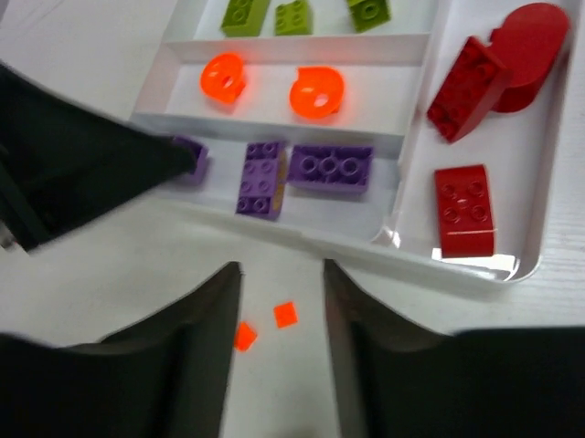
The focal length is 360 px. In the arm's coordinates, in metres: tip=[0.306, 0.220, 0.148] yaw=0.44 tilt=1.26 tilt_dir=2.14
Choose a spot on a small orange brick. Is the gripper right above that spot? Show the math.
Small orange brick: at (285, 314)
Spot straight below the gripper: (353, 304)
Error right in the picture ≈ -0.053 m
Error up in the picture ≈ -0.004 m
Picture right, in the arm's axes = (cos(yaw), sin(yaw)) = (cos(0.44), sin(0.44)) = (0.905, 0.426)
Picture up, in the arm's axes = (-sin(yaw), cos(yaw)) = (-0.426, 0.905)
Move = error right * picture right + error up * picture up = -0.053 * (0.905, 0.426) + (-0.004) * (-0.426, 0.905) = (-0.046, -0.026) m
New position = tip + move = (0.306, 0.220) + (-0.046, -0.026) = (0.260, 0.194) m
Length of the move = sqrt((-0.046)^2 + (-0.026)^2) = 0.053 m
Lined up (within 0.02 m)? 0.053 >= 0.02, so no
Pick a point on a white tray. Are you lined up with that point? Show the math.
White tray: at (395, 66)
Spot straight below the gripper: (353, 304)
Error right in the picture ≈ 0.050 m
Error up in the picture ≈ 0.184 m
Picture right, in the arm's axes = (cos(yaw), sin(yaw)) = (cos(0.44), sin(0.44)) = (0.905, 0.426)
Picture up, in the arm's axes = (-sin(yaw), cos(yaw)) = (-0.426, 0.905)
Move = error right * picture right + error up * picture up = 0.050 * (0.905, 0.426) + 0.184 * (-0.426, 0.905) = (-0.033, 0.188) m
New position = tip + move = (0.306, 0.220) + (-0.033, 0.188) = (0.273, 0.408) m
Length of the move = sqrt((-0.033)^2 + 0.188^2) = 0.191 m
Lined up (within 0.02 m)? 0.191 >= 0.02, so no
